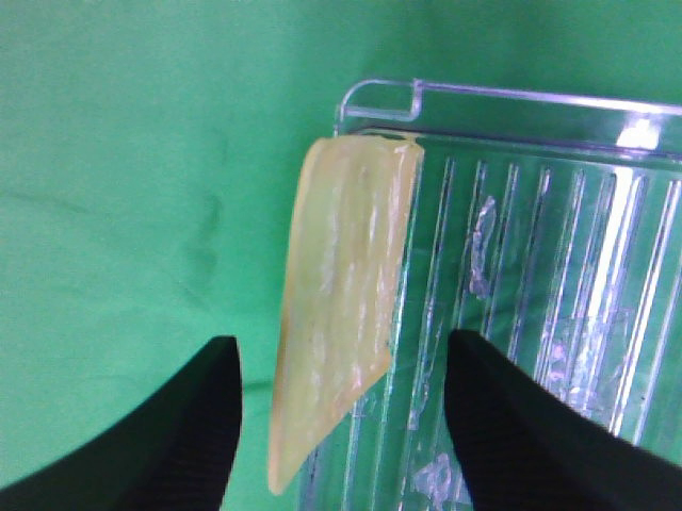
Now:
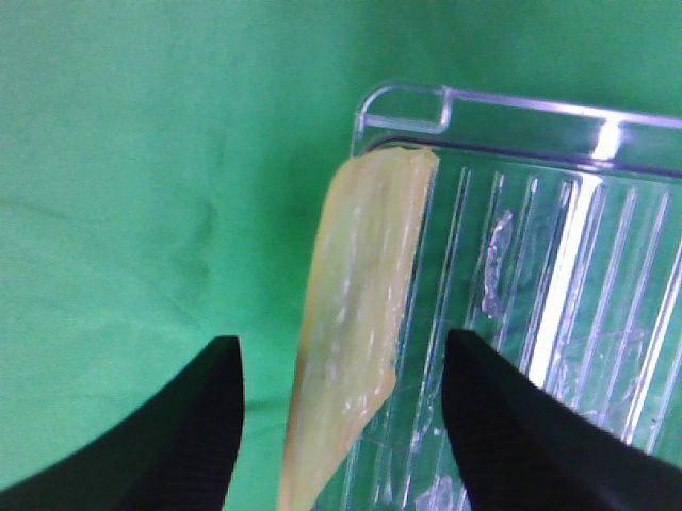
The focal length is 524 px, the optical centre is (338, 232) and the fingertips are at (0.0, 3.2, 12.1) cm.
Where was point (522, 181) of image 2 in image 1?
[504, 169]
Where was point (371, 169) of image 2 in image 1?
[348, 152]
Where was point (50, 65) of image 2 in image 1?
[72, 73]
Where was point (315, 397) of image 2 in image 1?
[302, 359]
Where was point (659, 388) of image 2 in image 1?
[646, 365]
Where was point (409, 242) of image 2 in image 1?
[399, 227]
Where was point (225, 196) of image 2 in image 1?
[230, 189]
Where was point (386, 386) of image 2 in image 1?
[381, 365]
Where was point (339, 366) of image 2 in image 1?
[328, 335]
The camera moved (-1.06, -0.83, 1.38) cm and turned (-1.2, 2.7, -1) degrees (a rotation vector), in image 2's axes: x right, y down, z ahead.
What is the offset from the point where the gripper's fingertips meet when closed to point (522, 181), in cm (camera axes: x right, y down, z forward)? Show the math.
In image 1: (504, 169)
Lens distortion: small
Without the rotation = (504, 169) rotated by (1.2, -2.7, 1) degrees = (479, 161)
Parallax in x = 479 - 522 = -43 px
Pixels from centre = 479 - 338 = 141 px
Depth = (focal length * move right - pixels from centre * move ahead) / parallax = (524 * (-1.06) - 141 * 1.38) / (-43) = (-555.44 - 194.58) / (-43) = -750.02 / (-43) = 17.4 cm
Right of the camera = (x - centre x) * depth / focal length = (522 - 338) * 17.4 / 524 = 6.1 cm
Down from the camera = (y - centre y) * depth / focal length = (181 - 232) * 17.4 / 524 = -1.7 cm
Offset = (right, down, depth) - fingertips = (6.1, -1.7, 17.4) - (0.0, 3.2, 12.1) = (6.1, -4.9, 5.3) cm
If I closed now, would that point be between the fingertips? no
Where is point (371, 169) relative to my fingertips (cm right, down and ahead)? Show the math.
In image 1: (348, 152)
Lens distortion: small
Without the rotation = (348, 152) rotated by (1.2, -2.7, 1) degrees = (325, 141)
Parallax in x = 325 - 371 = -46 px
Pixels from centre = 325 - 338 = -13 px
Depth = (focal length * move right - pixels from centre * move ahead) / parallax = (524 * (-1.06) - (-13) * 1.38) / (-46) = (-555.44 - (-17.94)) / (-46) = -537.5 / (-46) = 11.7 cm
Right of the camera = (x - centre x) * depth / focal length = (371 - 338) * 11.7 / 524 = 0.7 cm
Down from the camera = (y - centre y) * depth / focal length = (169 - 232) * 11.7 / 524 = -1.4 cm
Offset = (right, down, depth) - fingertips = (0.7, -1.4, 11.7) - (0.0, 3.2, 12.1) = (0.7, -4.6, -0.4) cm
If I closed now, would that point be between the fingertips? no
